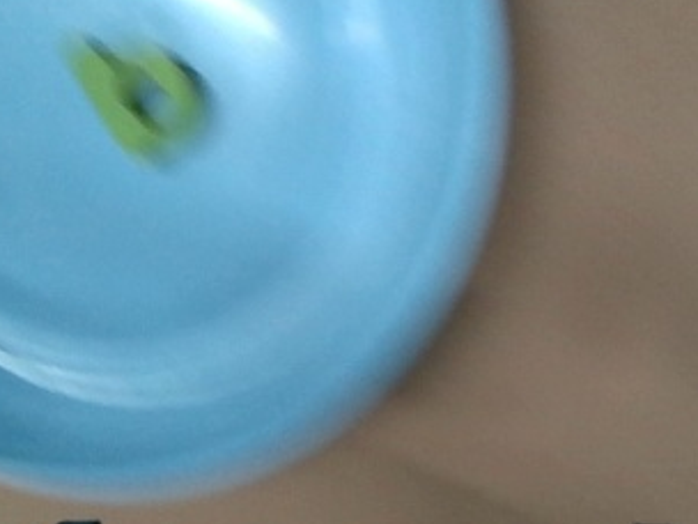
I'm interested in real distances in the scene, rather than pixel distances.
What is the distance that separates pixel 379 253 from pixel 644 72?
7.5cm

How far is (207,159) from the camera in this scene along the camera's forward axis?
8.74 inches

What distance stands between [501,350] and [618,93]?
6.8 centimetres

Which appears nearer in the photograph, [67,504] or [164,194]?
[164,194]

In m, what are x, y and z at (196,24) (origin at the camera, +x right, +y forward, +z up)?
(-0.037, 0.218, 0.058)

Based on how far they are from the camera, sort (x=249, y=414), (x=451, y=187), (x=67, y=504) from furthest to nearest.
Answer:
(x=67, y=504)
(x=249, y=414)
(x=451, y=187)

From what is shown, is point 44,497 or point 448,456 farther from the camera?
point 44,497

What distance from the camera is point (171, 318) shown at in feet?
0.753

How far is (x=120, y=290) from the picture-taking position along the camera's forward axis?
0.233 m

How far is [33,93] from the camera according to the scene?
23.1 cm

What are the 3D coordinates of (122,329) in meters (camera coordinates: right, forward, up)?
(-0.057, 0.233, -0.017)

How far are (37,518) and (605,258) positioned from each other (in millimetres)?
170

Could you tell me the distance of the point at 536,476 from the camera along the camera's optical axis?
223mm

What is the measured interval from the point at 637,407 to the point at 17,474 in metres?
0.152

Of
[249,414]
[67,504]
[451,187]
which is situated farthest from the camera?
[67,504]

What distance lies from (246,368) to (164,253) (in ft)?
0.120

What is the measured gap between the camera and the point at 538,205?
0.211m

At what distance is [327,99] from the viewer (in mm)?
210

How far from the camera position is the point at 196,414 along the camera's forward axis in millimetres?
222

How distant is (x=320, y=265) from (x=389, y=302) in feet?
0.066

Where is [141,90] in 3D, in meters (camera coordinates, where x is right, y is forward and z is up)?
(-0.051, 0.223, 0.042)

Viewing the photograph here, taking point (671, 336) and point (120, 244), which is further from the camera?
point (120, 244)

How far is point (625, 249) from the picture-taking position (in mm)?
209
